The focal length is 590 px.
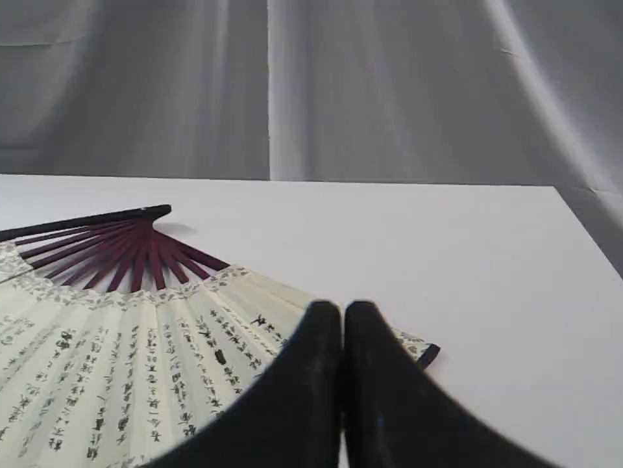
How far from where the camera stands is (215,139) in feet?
4.698

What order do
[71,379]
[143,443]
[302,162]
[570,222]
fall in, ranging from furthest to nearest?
[302,162]
[570,222]
[71,379]
[143,443]

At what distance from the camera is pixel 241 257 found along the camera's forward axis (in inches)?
21.69

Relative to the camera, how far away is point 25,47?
1.428 meters

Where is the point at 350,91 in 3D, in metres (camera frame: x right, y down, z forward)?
(0.089, -0.327, 1.345)

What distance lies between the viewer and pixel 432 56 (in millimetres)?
1296

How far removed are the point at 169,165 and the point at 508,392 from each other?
48.46 inches

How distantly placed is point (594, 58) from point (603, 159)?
0.238 meters

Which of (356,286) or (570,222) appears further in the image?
(570,222)

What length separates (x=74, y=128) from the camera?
59.08 inches

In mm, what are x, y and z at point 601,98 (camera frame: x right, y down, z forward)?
(659, -308, 1309)

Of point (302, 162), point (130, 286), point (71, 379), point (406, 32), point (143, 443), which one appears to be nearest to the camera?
point (143, 443)

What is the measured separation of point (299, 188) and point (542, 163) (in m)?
0.895

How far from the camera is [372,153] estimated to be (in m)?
1.399

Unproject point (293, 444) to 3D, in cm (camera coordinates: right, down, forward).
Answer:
(-0.2, 2.3, 6.7)

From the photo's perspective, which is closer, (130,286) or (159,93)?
(130,286)

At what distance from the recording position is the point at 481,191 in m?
0.671

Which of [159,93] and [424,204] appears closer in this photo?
[424,204]

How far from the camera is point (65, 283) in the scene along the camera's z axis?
50.9 centimetres

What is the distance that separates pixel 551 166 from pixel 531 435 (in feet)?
3.714

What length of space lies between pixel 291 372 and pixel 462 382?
1.132 ft

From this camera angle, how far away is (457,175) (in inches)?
55.11

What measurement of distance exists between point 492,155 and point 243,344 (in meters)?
1.087
